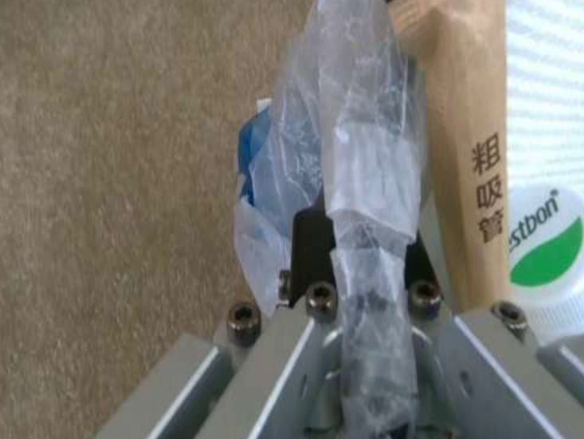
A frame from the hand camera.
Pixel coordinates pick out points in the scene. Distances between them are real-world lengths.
Q: How distant is the spot at <231, 165> from the spot at <208, 313>?
A: Roughly 11.6 centimeters
Q: Find the depth of the spot at <231, 165>.
A: Roughly 40.9 centimeters
Q: What's the camera's distance to the spot at <211, 85>?
A: Roughly 42.8 centimeters
